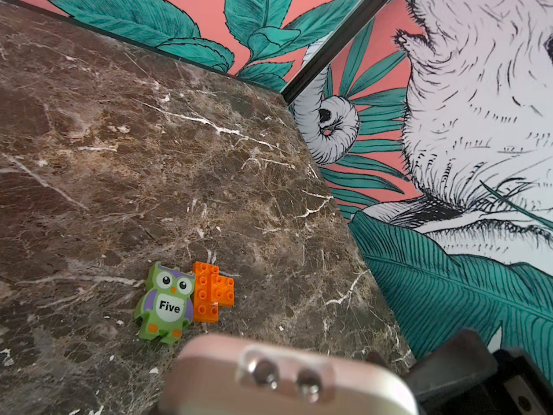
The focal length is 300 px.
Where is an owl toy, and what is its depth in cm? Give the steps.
Position in the image: (165, 307)
Edges: (141, 297), (193, 314)
Size in the image = sqrt((193 - 141)^2 + (314 - 297)^2) = 55 px
Actual size: about 5.4 cm
Distance from the camera = focal length * actual size / size in the image = 300 * 5.4 / 55 = 29.5 cm
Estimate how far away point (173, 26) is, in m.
0.55
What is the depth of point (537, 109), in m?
0.53
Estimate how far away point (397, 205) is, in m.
0.69
